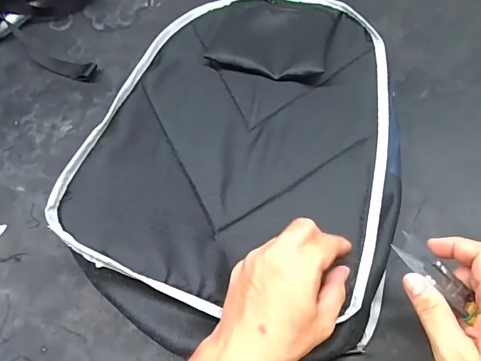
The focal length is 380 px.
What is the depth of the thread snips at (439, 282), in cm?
31.1
